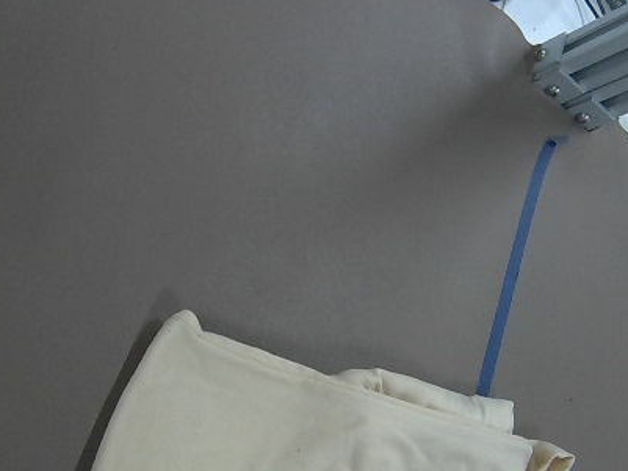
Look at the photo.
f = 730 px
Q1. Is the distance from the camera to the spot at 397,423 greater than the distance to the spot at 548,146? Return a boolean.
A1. false

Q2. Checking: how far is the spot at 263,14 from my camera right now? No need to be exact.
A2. approximately 389 millimeters

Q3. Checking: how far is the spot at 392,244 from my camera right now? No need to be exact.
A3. approximately 407 millimeters

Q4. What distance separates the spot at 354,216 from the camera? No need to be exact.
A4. approximately 396 millimeters

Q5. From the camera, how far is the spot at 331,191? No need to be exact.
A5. approximately 390 millimeters

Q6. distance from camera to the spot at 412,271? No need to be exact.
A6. approximately 411 millimeters

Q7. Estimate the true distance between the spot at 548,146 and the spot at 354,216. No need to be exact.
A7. approximately 180 millimeters

